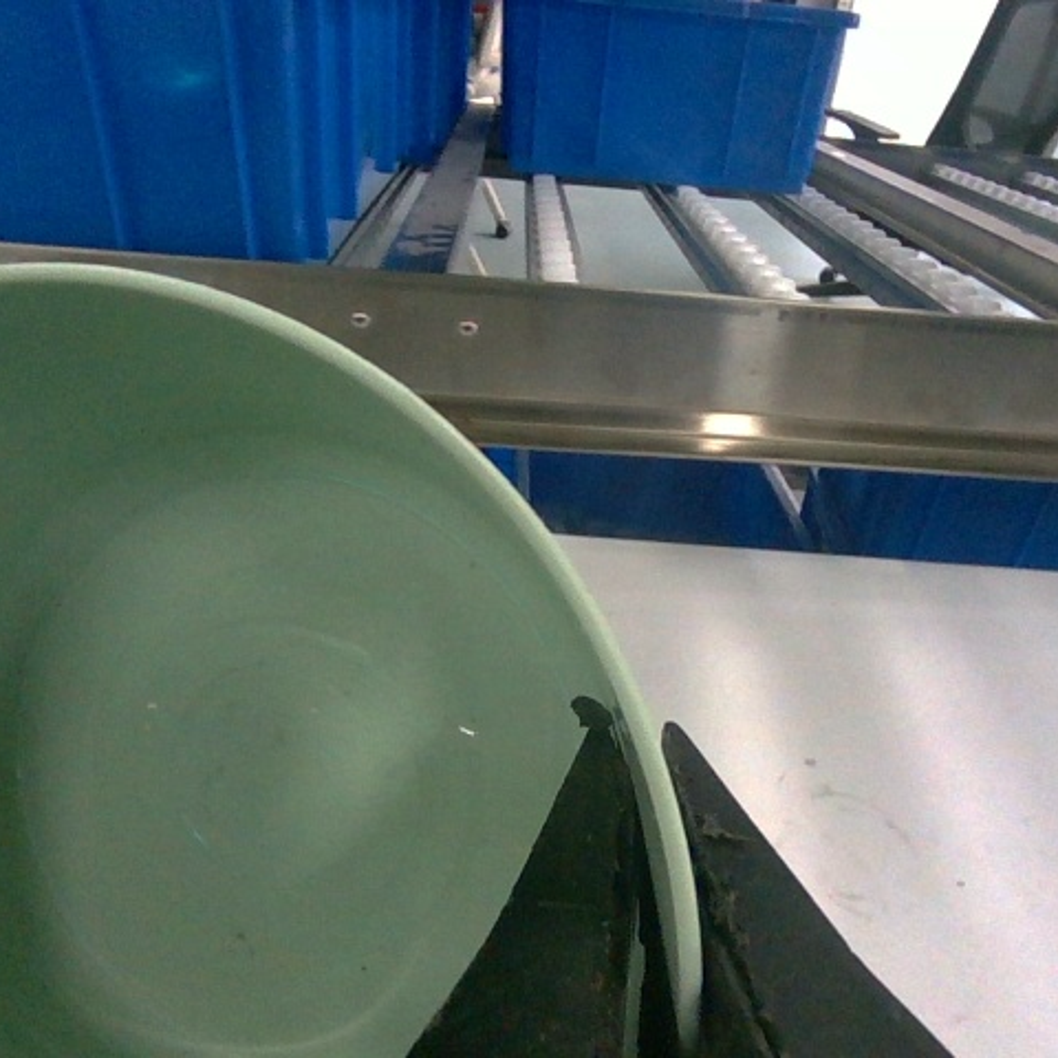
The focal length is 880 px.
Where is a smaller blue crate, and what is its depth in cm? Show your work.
Position in the image: (605, 76)
Edges: (506, 84), (828, 99)
Size in pixels = √((828 - 506)² + (99 - 84)²) = 322 px
Actual size ≈ 32.1 cm
Depth = focal length · actual size / size in pixels = 880 · 32.1 / 322 = 87.7 cm
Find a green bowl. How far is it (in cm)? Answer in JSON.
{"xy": [212, 651], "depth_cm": 11.7}
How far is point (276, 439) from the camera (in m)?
0.10
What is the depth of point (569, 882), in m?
0.07
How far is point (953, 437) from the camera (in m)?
0.55
